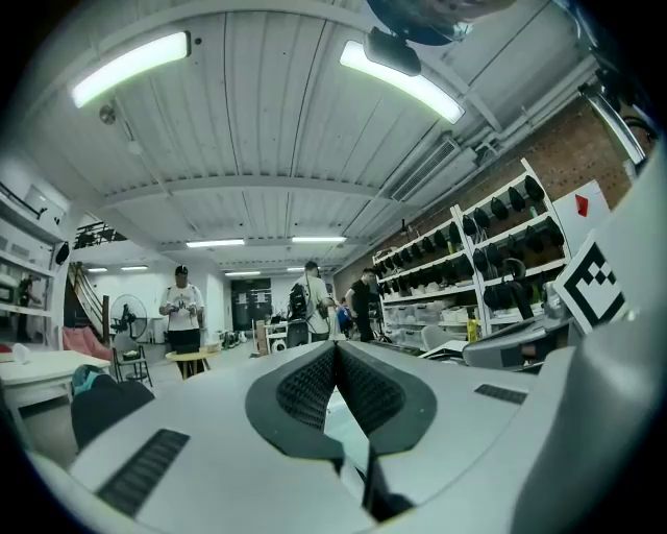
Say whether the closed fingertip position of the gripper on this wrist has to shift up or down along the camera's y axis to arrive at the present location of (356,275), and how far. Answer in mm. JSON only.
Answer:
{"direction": "down", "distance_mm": 335}

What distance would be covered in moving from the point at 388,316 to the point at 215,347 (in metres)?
3.002

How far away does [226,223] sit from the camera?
117.24 inches

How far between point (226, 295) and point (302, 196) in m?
4.429

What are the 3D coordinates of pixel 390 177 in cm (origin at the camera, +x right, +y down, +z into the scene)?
(90.3, -138.7, 224.7)

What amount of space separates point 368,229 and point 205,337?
228.63 inches

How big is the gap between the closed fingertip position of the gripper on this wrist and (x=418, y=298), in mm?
2957

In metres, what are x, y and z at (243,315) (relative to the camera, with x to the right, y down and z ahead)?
(-3.020, 1.701, 4.740)

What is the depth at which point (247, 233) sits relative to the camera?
3.545 m

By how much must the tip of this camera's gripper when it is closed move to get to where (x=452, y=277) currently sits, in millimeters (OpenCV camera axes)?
(1608, 125, 1729)

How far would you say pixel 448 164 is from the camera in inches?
69.20

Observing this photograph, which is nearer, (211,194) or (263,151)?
(263,151)

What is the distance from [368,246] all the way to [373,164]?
3.006m

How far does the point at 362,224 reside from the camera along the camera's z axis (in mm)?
4093

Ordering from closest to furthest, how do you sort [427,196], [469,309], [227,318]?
[469,309], [427,196], [227,318]

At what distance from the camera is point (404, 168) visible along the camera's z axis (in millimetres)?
2225

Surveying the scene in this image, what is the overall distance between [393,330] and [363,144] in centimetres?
325.3

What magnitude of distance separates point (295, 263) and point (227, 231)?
8.325 feet

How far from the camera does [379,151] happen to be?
6.276ft

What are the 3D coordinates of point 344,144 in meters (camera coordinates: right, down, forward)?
(0.142, -1.571, 1.762)

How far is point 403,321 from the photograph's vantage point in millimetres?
2664

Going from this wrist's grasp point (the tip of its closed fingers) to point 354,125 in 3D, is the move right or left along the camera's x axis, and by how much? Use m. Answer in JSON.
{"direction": "right", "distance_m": 0.245}

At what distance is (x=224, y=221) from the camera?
289.1 cm

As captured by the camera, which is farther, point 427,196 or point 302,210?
point 302,210

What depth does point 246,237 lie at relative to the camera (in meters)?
3.738

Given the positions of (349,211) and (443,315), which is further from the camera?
(349,211)

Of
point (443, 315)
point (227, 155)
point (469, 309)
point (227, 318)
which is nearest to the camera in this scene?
point (469, 309)
